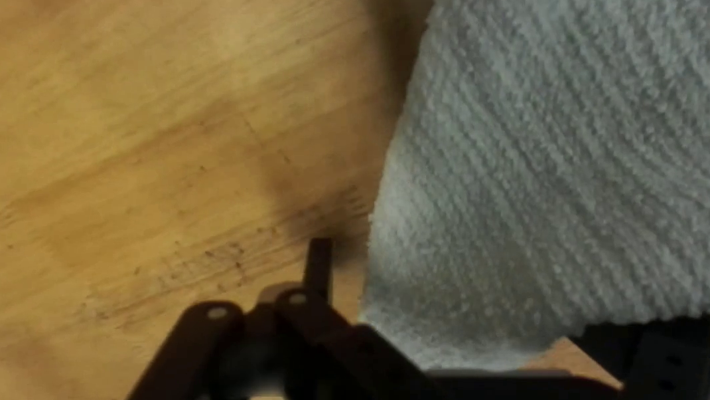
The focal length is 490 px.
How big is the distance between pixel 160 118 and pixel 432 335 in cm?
10.5

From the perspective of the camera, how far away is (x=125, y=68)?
14.1 cm

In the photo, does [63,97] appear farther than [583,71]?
Yes

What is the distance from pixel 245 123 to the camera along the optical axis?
14.5cm

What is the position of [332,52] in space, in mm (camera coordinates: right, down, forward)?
(-6, -39, 128)

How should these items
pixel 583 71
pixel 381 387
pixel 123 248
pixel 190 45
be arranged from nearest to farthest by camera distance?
pixel 381 387
pixel 583 71
pixel 190 45
pixel 123 248

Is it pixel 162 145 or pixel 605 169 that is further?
pixel 162 145

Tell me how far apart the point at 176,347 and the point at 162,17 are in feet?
0.285

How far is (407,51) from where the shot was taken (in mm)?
125

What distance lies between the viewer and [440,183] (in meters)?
0.128

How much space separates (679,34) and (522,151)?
39 millimetres

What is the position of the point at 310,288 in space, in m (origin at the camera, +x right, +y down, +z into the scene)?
(-0.012, 0.023, 0.126)

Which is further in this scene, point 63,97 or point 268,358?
point 63,97

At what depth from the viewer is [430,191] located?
0.130 meters

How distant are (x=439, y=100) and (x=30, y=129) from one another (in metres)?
0.134

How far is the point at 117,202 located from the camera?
0.560 ft

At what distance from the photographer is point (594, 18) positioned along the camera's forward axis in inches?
4.10

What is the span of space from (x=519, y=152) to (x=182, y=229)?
11.7cm

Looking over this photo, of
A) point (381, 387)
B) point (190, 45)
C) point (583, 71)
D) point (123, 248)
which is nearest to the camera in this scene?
point (381, 387)

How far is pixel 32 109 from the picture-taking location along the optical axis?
0.155m

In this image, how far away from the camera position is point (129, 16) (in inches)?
5.20

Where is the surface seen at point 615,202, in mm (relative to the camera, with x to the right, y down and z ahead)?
(61, 1, 115)

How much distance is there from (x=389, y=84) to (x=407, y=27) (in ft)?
0.051
